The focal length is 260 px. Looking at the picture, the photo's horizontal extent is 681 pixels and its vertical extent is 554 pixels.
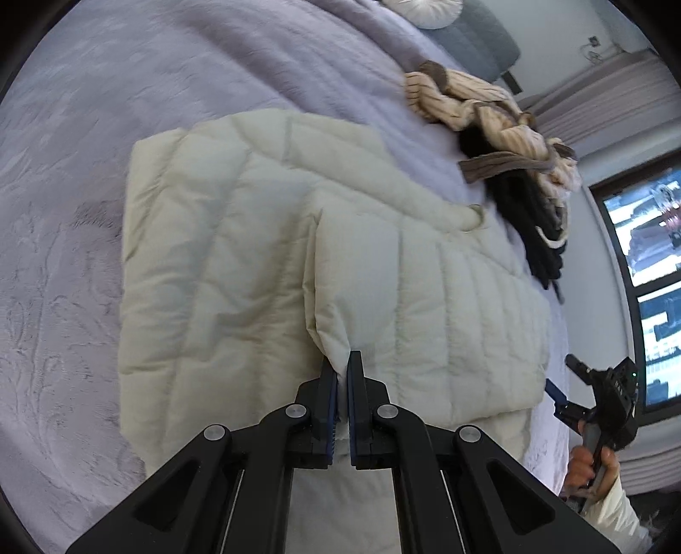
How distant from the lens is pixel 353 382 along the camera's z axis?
0.095 meters

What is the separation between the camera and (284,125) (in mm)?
155

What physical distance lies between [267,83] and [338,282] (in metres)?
0.220

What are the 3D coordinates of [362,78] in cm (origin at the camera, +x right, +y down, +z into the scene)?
(3.2, -32.6, 30.8)

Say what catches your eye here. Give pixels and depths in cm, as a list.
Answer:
- jacket [264, 264]: 12.3 cm

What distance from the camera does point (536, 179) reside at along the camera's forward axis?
0.388 m

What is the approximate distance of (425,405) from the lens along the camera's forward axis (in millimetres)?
151

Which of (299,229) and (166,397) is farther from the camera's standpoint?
(299,229)

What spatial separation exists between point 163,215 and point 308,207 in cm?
8.2

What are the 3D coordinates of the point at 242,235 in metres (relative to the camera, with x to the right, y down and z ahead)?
(-0.048, -0.027, 0.118)

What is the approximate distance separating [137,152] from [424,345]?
199 millimetres

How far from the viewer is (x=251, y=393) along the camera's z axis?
104 millimetres

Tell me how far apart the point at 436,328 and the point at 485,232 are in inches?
6.70

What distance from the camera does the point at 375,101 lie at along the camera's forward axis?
312 mm

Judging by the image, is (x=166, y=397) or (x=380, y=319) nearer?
(x=166, y=397)

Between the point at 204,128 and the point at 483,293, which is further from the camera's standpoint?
the point at 483,293

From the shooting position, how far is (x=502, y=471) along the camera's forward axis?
0.048 m

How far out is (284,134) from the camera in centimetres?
15.3
